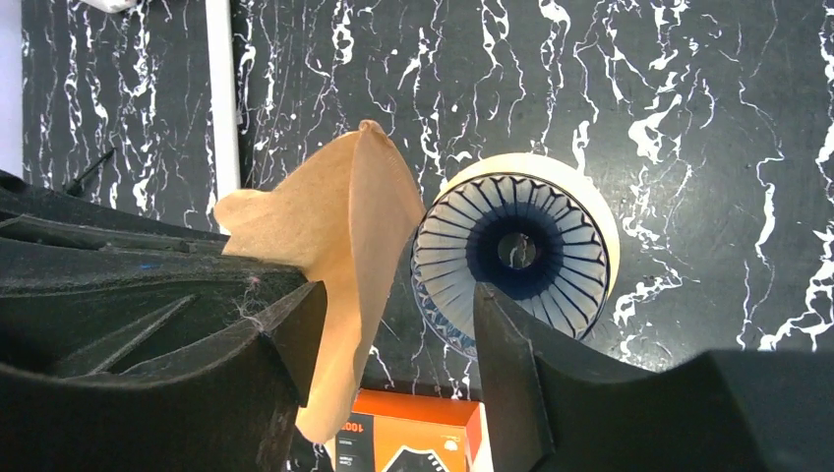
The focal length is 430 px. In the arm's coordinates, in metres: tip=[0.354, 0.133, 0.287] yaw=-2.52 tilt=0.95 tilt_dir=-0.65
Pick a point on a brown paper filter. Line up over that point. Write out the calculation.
Brown paper filter: pixel (331, 225)
Going straight down, the gripper lands at: (395, 290)
Gap right in the picture ~ -0.010 m
Gap up in the picture ~ 0.022 m
Picture right, in the arm's axes = (cos(yaw), sin(yaw)) = (cos(-2.52), sin(-2.52)) = (-0.813, -0.582)
Picture up, in the arm's axes = (-sin(yaw), cos(yaw)) = (0.582, -0.813)
Move = gap right * picture right + gap up * picture up = -0.010 * (-0.813, -0.582) + 0.022 * (0.582, -0.813) = (0.021, -0.012) m
Goal = tip + move = (0.354, 0.133) + (0.021, -0.012) = (0.375, 0.121) m
Length of the move = sqrt(0.021**2 + (-0.012)**2) = 0.024 m
Lined up already (within 0.02 m)? 0.024 >= 0.02, so no
